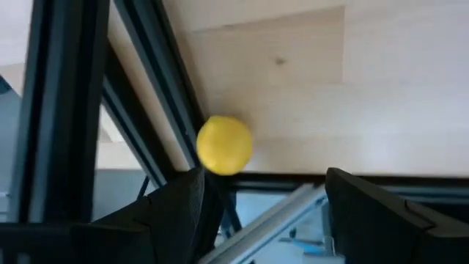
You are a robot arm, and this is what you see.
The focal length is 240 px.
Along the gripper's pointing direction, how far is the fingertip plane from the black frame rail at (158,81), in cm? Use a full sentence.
Along where the gripper points, the separation between its tips and the black frame rail at (158,81) is 7.6 centimetres.
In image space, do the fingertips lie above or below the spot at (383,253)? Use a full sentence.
The fingertips appear above the spot at (383,253) in the camera image.
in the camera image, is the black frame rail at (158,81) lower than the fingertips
No.
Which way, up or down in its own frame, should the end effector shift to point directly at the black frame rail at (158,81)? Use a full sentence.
In the end effector's frame, pointing straight at the black frame rail at (158,81) requires the gripper to move up.
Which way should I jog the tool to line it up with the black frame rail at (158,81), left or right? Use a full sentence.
Relative to my fingers, the black frame rail at (158,81) is on my left.
